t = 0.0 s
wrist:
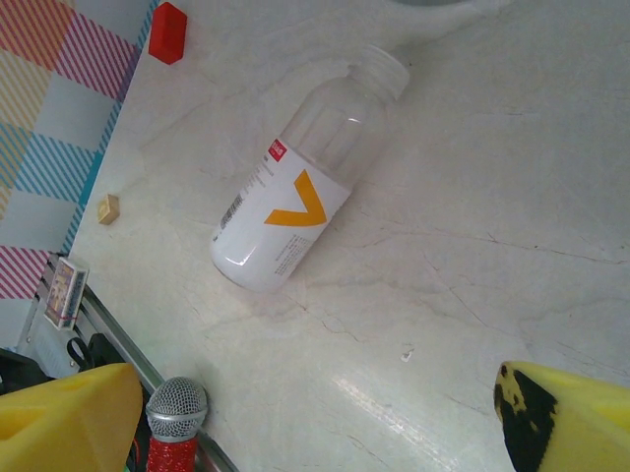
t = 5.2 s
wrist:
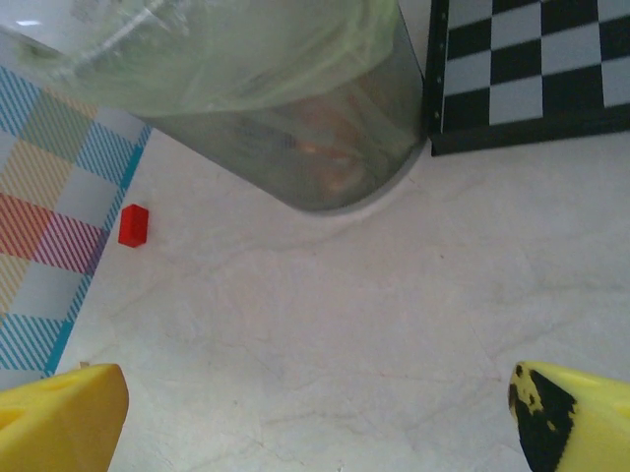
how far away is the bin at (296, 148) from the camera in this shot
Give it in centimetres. 30.8 centimetres.
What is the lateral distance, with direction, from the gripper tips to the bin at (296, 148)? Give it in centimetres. Left: 1.4 centimetres.
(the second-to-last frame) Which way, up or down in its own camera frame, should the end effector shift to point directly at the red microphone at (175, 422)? Down.
